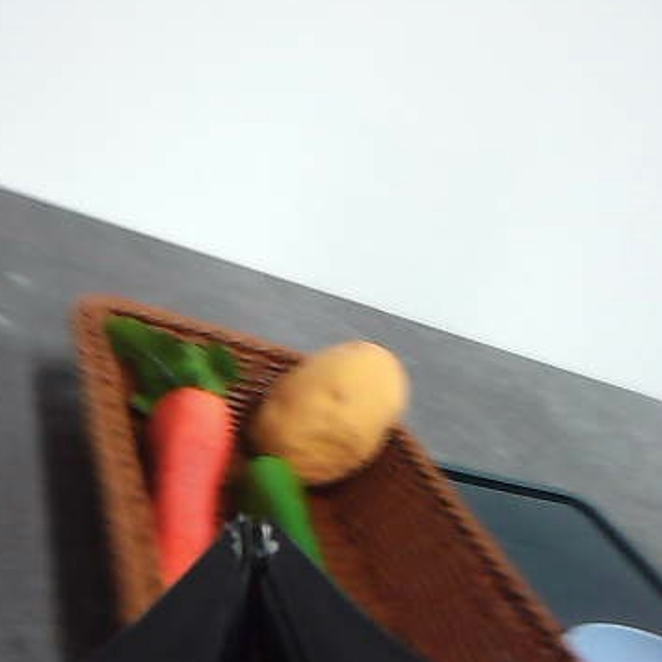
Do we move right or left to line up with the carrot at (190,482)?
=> left
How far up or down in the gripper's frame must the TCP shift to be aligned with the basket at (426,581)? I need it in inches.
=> down by 6.2
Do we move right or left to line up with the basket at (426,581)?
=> right
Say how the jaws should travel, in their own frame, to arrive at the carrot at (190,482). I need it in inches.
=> left by 1.1, down by 3.9, forward by 8.2
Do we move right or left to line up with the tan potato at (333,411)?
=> right
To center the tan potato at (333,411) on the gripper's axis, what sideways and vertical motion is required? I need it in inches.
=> right by 1.6, down by 3.9
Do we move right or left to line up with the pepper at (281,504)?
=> right
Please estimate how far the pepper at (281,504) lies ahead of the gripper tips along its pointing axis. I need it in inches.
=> 8.7
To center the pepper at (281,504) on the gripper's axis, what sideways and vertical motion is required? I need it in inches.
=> right by 0.5, down by 4.5
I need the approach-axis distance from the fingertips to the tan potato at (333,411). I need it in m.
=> 0.287
